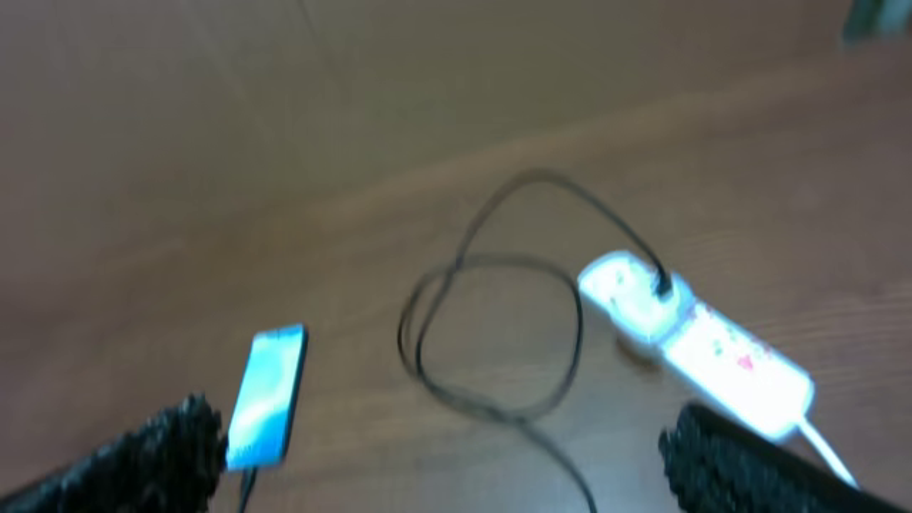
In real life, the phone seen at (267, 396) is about 16.2 cm long.
